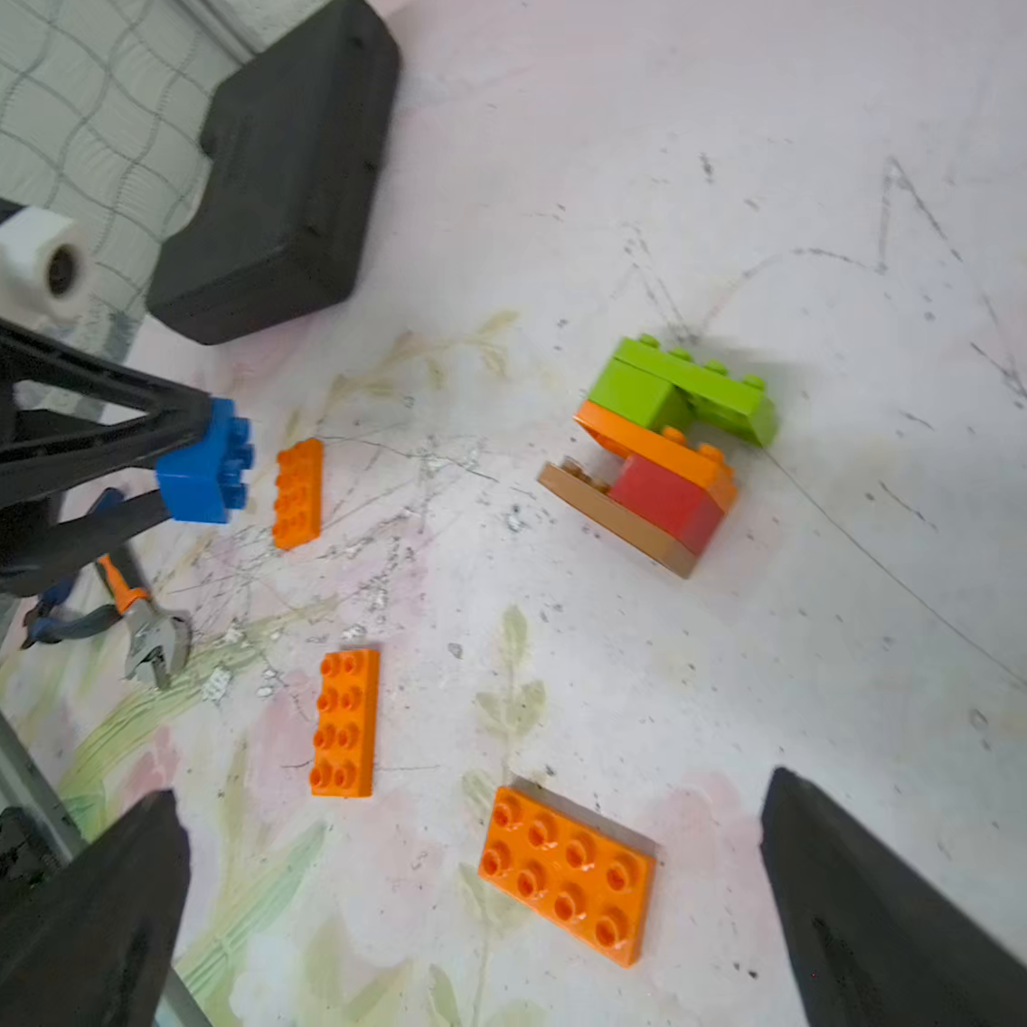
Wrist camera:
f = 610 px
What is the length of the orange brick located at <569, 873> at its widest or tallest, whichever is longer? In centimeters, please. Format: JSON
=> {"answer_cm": 6.4}
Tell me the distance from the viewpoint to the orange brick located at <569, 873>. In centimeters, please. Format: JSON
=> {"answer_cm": 22.1}
